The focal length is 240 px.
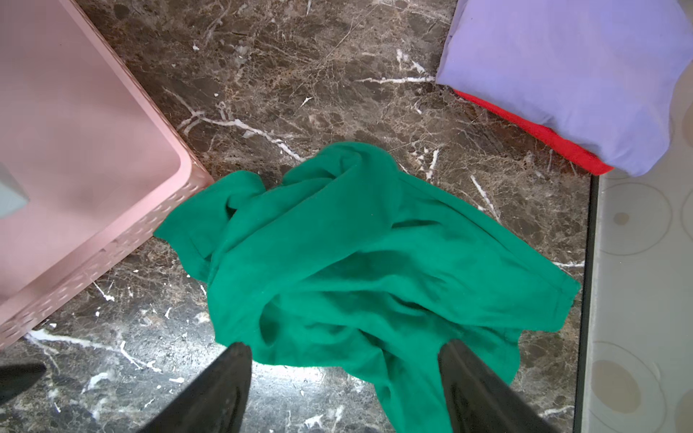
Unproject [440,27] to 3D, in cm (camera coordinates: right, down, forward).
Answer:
(12.9, -23.7, 32.8)

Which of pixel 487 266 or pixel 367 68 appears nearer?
pixel 487 266

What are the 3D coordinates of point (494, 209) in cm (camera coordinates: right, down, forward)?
(19.4, -0.7, 31.5)

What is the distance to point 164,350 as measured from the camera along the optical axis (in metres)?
0.249

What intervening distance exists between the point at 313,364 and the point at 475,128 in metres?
0.331

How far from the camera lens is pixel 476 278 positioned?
0.249 m

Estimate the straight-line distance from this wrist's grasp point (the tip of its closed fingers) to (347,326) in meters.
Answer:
0.162

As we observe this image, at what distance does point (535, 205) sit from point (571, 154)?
0.079m

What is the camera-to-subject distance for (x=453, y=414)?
88mm

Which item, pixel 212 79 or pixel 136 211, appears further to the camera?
pixel 212 79

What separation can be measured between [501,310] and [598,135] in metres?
0.219

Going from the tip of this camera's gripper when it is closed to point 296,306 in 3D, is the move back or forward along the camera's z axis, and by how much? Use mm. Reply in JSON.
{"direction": "forward", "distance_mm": 137}

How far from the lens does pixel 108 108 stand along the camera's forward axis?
0.856 feet

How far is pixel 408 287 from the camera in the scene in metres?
0.243

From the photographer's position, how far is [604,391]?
1.142 feet

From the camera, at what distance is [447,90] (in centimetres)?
32.1

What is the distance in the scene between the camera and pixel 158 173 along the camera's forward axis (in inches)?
10.33

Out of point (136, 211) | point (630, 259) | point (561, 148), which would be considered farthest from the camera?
point (630, 259)

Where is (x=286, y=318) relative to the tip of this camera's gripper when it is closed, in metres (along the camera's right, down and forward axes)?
(-0.060, 0.046, 0.148)

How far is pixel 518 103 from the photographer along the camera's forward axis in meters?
0.280

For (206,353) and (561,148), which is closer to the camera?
(206,353)

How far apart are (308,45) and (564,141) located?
34.4cm

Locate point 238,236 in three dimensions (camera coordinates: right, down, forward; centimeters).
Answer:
(-9.3, 1.8, 21.2)

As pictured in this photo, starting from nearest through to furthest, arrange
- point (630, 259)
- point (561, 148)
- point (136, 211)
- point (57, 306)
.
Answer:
point (136, 211) < point (57, 306) < point (561, 148) < point (630, 259)

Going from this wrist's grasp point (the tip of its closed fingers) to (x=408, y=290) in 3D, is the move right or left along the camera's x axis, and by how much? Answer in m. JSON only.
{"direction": "right", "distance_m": 0.063}

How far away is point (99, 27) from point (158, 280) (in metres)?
0.268

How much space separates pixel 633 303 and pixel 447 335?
12.13 inches
